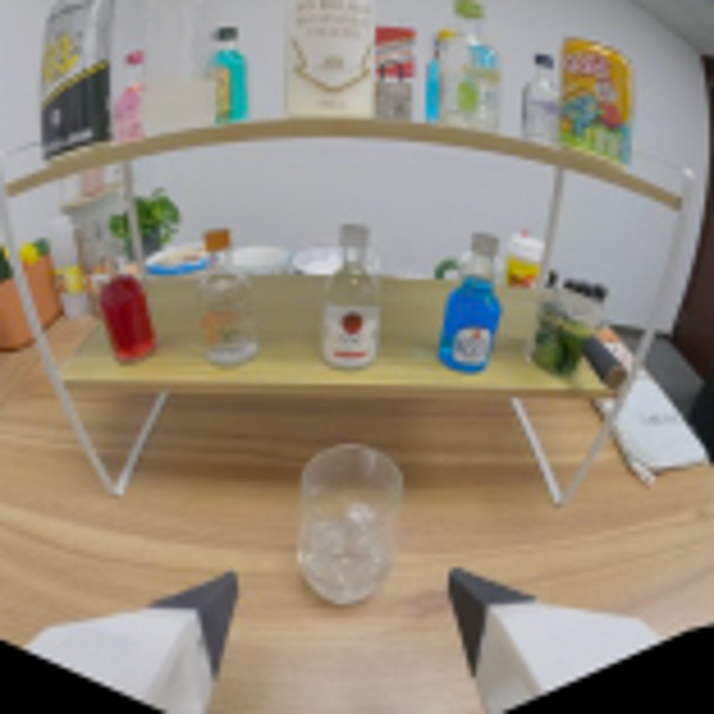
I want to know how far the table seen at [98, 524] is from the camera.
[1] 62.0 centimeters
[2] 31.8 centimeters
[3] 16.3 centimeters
2
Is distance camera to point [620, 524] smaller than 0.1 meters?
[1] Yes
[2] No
2
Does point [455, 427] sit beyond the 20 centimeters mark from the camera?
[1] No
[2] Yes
2
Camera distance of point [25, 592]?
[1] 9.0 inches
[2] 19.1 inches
1
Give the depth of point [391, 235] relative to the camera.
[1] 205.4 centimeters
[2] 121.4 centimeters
1
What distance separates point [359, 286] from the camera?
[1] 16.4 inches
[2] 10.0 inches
2
